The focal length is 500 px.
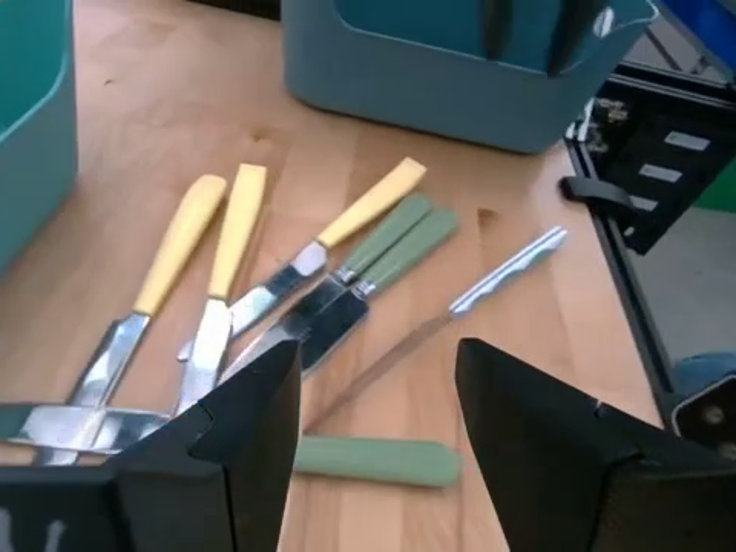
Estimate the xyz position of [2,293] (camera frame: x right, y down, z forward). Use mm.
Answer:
(-180, 9, 230)

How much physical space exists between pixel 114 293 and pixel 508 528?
22.6cm

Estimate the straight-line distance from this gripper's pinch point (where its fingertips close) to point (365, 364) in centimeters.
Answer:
14.5

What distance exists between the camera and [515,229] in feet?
1.178

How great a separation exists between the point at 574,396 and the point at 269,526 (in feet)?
0.176

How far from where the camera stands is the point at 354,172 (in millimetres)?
361

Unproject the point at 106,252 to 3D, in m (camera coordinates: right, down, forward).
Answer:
(-0.144, -0.013, 0.262)

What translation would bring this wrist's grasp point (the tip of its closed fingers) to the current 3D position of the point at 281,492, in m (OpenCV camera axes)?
(-0.017, 0.019, -0.021)

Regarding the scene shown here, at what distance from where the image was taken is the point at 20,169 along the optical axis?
210 mm

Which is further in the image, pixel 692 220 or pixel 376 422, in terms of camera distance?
pixel 692 220

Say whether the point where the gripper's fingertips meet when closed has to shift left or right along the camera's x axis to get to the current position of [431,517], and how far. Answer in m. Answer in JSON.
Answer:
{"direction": "right", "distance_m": 0.025}

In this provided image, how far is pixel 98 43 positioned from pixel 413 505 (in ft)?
1.437

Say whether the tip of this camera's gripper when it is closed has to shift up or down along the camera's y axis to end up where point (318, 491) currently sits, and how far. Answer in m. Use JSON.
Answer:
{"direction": "down", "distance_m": 0.070}

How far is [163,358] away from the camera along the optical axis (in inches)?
8.99

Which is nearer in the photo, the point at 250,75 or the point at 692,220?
the point at 250,75

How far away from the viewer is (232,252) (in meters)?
0.272

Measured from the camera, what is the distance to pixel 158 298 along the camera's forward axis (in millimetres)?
246

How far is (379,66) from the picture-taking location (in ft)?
1.198

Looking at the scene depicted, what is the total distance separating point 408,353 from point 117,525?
0.769 ft

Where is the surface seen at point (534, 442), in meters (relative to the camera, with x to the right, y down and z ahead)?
(0.024, 0.024, 0.074)

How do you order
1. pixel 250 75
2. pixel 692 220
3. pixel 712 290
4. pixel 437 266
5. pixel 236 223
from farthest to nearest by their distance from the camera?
pixel 692 220 → pixel 712 290 → pixel 250 75 → pixel 437 266 → pixel 236 223

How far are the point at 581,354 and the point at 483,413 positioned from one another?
0.225 meters

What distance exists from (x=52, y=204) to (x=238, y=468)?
25.5 cm

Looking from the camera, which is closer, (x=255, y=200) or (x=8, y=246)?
(x=8, y=246)

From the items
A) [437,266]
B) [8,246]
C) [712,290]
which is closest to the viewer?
[8,246]

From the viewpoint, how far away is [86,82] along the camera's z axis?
1.205 ft

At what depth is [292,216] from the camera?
314 mm
